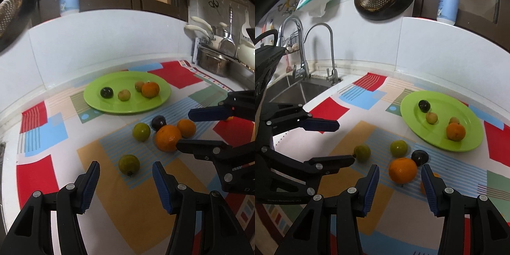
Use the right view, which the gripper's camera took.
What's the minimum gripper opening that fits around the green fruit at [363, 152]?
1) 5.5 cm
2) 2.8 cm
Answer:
2
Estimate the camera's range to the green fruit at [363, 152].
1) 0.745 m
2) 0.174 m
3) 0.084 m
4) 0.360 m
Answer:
2
